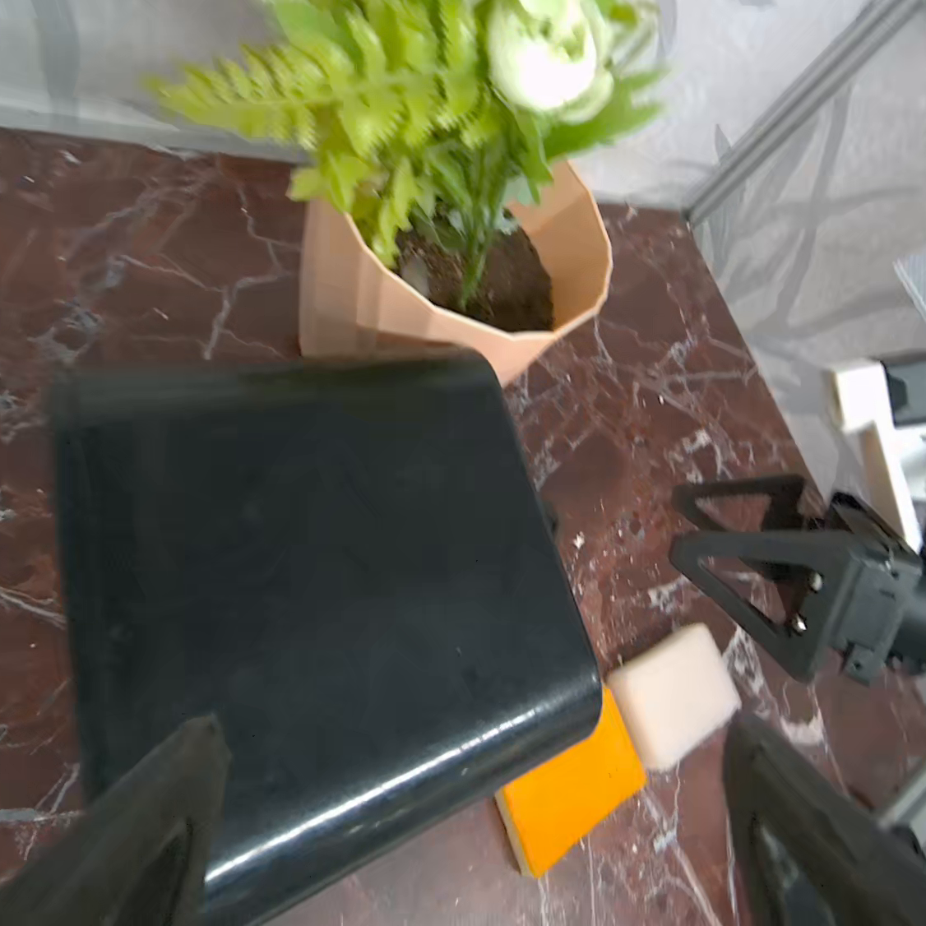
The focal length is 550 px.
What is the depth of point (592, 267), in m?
0.392
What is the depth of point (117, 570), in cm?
17.7
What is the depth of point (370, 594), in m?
0.212
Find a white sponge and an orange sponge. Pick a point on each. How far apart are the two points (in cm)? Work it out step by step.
White sponge: at (674, 691), depth: about 45.3 cm
Orange sponge: at (553, 804), depth: about 37.8 cm
Gap across the image: about 11.7 cm
Depth gap = 45.3 - 37.8 = 7.5 cm
Distance = sqrt(gap across the image^2 + depth gap^2) = sqrt(11.7^2 + 7.5^2) = 13.9 cm
